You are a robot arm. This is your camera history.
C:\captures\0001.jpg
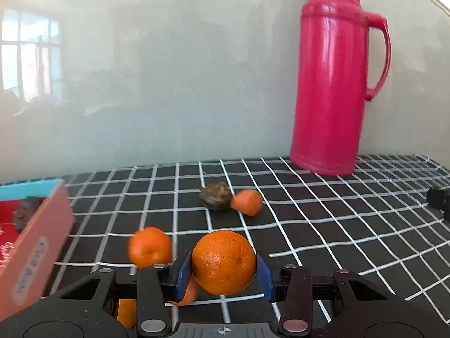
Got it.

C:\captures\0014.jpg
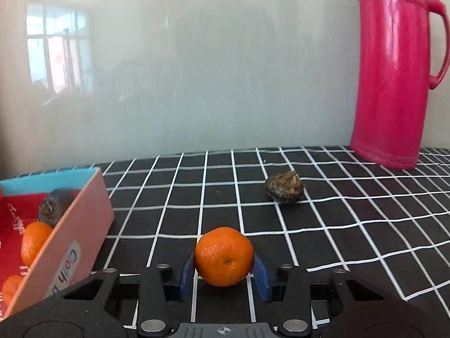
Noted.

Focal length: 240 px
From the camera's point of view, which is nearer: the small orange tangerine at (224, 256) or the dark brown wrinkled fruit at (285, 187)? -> The nearer to the camera, of the small orange tangerine at (224, 256) and the dark brown wrinkled fruit at (285, 187), is the small orange tangerine.
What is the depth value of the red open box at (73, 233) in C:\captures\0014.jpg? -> The z-distance from the camera to the red open box at (73, 233) in C:\captures\0014.jpg is 0.153 m.
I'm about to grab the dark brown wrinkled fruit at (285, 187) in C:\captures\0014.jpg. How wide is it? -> In reality, the dark brown wrinkled fruit at (285, 187) in C:\captures\0014.jpg is 0.038 m wide.
